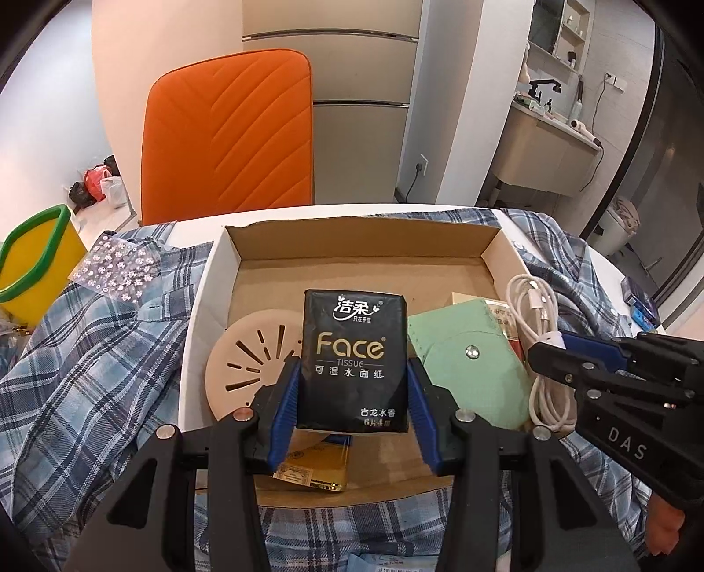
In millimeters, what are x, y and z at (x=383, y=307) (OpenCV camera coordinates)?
(14, 6, 118)

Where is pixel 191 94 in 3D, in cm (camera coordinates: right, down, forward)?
(-27.3, -34.1, 30.7)

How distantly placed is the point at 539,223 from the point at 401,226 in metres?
0.234

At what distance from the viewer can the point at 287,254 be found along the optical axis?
0.713ft

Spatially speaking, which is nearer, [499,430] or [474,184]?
[499,430]

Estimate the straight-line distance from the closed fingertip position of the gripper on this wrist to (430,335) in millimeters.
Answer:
59

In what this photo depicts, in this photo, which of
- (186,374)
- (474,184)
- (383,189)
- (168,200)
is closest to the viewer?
(186,374)

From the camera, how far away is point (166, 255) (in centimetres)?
21.6

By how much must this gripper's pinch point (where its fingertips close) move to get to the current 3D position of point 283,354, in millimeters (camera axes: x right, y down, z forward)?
(-35, -2, 7)

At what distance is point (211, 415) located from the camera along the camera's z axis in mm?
129

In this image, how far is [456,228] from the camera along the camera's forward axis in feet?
0.701

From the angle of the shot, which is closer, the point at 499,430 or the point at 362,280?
the point at 499,430

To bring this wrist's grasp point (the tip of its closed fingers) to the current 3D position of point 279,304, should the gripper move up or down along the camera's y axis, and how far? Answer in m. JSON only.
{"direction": "up", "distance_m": 0.027}

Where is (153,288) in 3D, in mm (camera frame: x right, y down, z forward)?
(-178, -4, 196)

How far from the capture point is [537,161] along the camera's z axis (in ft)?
3.224

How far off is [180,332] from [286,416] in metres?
0.136

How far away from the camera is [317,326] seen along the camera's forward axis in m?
0.108

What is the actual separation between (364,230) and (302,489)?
0.186 meters

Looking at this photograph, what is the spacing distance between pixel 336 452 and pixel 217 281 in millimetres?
133

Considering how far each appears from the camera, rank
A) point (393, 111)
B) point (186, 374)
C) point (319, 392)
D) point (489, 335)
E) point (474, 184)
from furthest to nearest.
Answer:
1. point (474, 184)
2. point (393, 111)
3. point (489, 335)
4. point (186, 374)
5. point (319, 392)

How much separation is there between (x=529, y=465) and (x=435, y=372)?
9.4 centimetres

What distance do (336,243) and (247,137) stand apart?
30.1 centimetres

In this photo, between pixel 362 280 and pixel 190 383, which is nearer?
pixel 190 383

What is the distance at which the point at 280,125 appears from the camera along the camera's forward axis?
34.4cm

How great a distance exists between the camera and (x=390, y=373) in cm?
10.5

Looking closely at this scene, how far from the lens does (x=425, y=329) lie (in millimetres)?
165

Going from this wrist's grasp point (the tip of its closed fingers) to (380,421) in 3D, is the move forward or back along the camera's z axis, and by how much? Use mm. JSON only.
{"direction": "back", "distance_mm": 31}
